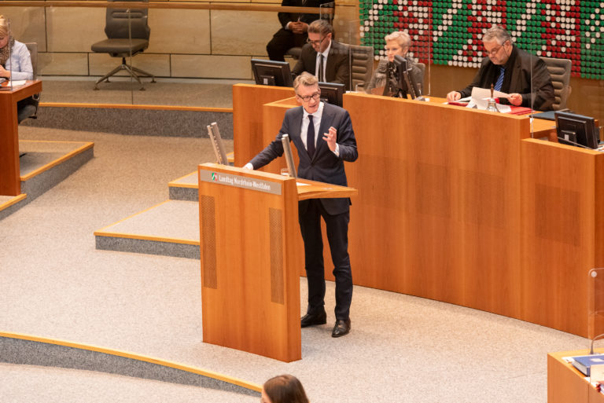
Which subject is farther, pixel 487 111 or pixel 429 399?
pixel 487 111

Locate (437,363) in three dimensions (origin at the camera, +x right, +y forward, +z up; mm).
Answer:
(683, 9922, -816)

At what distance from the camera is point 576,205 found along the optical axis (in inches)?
402

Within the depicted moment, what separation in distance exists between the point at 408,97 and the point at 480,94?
3.53 ft

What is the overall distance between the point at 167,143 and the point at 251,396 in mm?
10281

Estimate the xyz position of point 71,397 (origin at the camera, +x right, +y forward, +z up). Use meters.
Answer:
(-1.18, 10.03, -1.00)

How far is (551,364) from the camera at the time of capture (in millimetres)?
7473

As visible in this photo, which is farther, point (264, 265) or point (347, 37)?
point (347, 37)

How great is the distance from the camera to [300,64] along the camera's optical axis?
619 inches

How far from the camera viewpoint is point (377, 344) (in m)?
10.4

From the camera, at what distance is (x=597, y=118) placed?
36.0 feet

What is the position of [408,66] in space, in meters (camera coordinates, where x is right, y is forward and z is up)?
(0.67, 12.34, 0.85)

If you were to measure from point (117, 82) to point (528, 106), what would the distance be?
8.98 metres

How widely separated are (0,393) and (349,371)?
1.86 metres

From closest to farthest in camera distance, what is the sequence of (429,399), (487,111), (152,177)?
(429,399) < (487,111) < (152,177)

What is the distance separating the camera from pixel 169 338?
420 inches

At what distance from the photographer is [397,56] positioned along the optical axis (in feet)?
40.6

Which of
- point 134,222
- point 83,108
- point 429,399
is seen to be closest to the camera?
point 429,399

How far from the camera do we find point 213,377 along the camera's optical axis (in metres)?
9.73

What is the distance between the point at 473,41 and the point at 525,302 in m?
5.68

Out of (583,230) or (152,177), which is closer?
(583,230)

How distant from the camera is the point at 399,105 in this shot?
37.9 ft

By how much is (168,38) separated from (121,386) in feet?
34.6
